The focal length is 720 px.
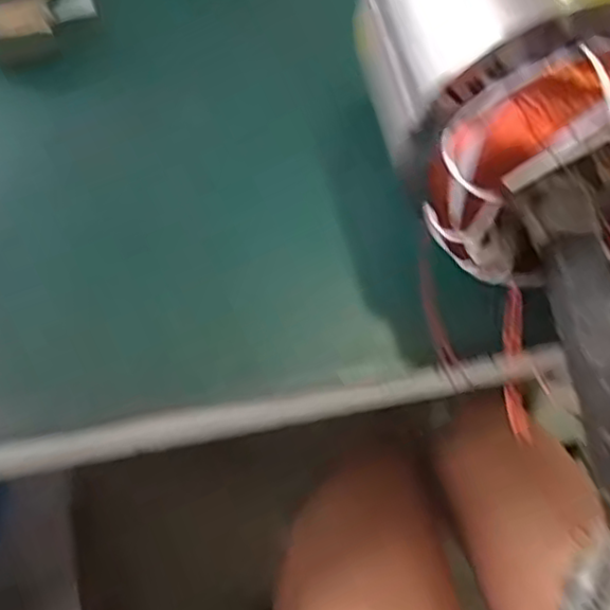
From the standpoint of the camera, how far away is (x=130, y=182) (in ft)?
1.520

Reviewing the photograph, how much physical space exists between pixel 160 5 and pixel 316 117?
0.418 ft

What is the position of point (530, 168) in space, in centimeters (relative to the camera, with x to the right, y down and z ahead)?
(8.3, -5.0, 26.1)

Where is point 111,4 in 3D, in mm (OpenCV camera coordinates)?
(-128, -199, 477)

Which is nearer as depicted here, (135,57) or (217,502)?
(135,57)

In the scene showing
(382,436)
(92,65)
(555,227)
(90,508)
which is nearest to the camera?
(555,227)

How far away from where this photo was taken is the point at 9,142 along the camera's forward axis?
1.465 feet

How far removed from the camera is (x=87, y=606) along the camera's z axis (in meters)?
0.964

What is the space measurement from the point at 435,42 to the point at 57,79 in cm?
25.6

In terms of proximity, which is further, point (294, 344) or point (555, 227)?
point (294, 344)

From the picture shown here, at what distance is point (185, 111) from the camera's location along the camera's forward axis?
1.535ft

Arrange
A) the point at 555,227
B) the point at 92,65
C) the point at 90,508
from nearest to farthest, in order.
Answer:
the point at 555,227, the point at 92,65, the point at 90,508

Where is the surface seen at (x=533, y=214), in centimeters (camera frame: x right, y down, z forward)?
(10.6, -4.2, 32.8)

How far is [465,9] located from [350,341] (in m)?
0.232

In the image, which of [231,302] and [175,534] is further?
[175,534]

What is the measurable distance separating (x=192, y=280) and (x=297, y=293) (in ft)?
0.226

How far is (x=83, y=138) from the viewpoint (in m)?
0.456

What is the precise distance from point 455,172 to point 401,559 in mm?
361

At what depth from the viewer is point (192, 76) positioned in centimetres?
47.0

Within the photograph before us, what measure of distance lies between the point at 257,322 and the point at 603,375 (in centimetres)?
23.7

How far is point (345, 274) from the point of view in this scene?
48.1cm

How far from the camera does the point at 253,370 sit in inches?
18.81

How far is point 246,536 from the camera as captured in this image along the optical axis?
101.7cm
